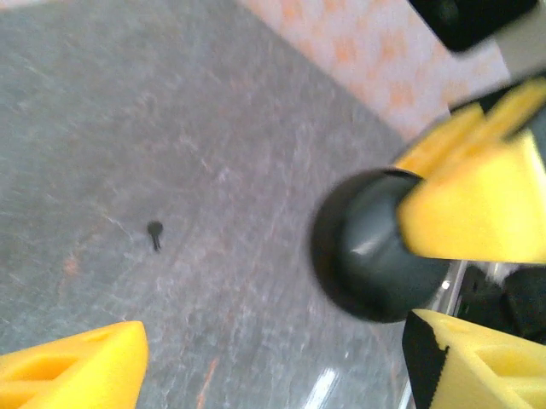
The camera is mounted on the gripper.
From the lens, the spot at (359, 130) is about 60 cm away.
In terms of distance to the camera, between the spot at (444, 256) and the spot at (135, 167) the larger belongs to the spot at (135, 167).
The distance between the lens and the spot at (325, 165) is 53 cm.
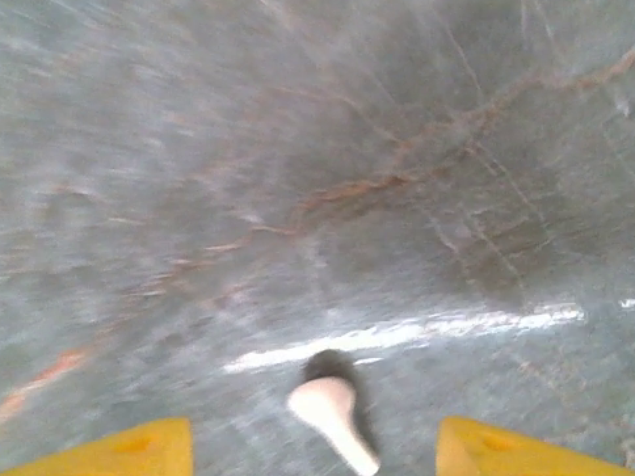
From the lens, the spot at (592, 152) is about 10 cm away.
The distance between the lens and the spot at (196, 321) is 14 cm.
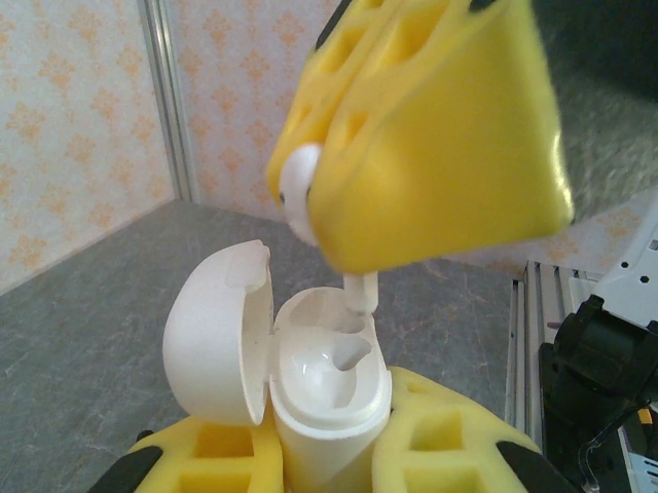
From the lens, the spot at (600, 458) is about 39 cm away.
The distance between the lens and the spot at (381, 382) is 7 cm.
